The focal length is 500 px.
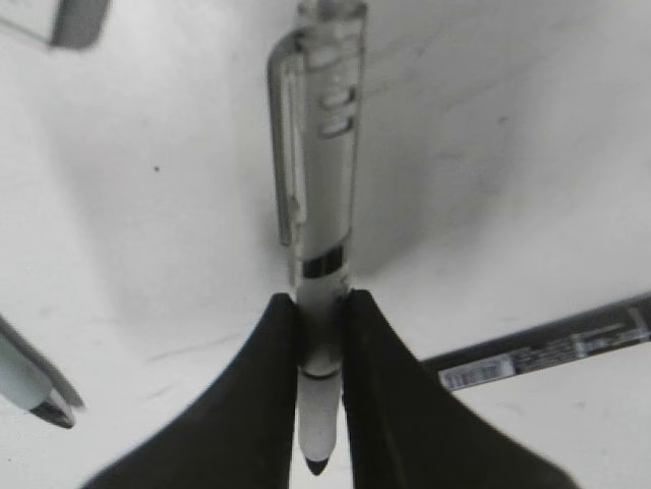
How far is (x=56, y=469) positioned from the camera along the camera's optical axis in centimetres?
18.5

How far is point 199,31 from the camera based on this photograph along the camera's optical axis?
10.1 cm

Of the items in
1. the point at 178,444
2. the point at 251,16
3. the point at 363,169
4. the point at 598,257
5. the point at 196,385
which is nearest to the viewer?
the point at 178,444

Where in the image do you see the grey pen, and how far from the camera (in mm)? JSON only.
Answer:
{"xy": [316, 256], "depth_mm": 107}

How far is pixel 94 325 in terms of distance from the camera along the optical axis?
0.148 metres

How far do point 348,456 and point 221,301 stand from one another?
0.293 feet

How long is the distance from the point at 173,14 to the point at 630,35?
0.314ft

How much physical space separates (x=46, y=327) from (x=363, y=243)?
9.6 centimetres

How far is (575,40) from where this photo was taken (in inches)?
4.24

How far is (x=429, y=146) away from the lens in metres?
0.121

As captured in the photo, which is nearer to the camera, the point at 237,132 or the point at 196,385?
the point at 237,132

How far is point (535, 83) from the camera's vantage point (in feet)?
0.370

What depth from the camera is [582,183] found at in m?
0.130

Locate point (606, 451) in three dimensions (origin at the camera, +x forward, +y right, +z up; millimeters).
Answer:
(199, 110, -89)

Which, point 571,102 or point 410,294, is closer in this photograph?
point 571,102

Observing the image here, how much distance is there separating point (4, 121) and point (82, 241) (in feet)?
0.113

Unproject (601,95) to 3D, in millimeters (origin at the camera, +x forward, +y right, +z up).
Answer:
(116, 63, 30)

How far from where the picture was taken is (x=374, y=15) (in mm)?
102
